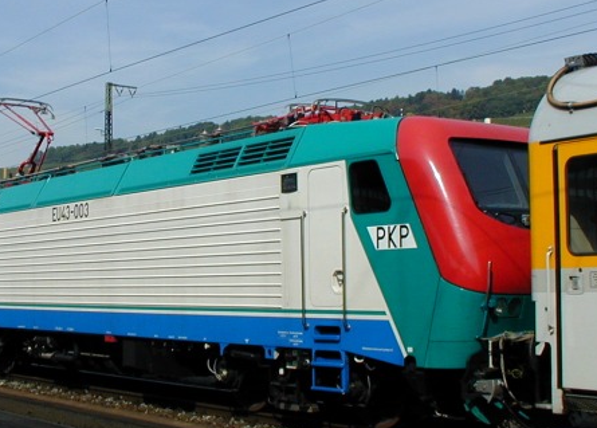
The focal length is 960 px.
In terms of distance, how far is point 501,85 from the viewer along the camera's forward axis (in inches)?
1718

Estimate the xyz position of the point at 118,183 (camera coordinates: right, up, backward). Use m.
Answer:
(-2.96, 0.51, -15.66)

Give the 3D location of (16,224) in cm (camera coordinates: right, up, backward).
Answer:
(-559, -22, -1877)

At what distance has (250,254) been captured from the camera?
41.7ft

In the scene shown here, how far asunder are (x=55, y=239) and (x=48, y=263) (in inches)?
20.3

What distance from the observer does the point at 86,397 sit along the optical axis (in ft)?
54.6

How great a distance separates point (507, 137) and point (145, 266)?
236 inches

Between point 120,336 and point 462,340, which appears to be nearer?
point 462,340

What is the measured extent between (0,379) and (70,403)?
14.9 ft

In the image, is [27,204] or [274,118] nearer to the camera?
[274,118]

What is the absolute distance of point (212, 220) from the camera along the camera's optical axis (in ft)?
43.9

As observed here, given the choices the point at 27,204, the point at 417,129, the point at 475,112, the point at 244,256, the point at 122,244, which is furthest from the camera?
the point at 475,112

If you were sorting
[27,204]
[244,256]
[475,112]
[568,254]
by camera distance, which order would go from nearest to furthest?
[568,254], [244,256], [27,204], [475,112]

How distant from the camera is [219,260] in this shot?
13.3 m

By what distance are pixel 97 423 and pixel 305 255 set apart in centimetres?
336

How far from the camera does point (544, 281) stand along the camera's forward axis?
30.6ft

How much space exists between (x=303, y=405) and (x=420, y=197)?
3.20 metres

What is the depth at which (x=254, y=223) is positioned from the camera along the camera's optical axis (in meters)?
12.6

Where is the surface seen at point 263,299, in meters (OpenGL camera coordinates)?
(-0.45, -1.10, -12.40)

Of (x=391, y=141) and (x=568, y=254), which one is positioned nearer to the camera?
(x=568, y=254)

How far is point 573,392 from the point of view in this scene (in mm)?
8962

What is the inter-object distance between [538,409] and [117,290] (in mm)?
7756

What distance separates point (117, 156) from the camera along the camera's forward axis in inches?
637
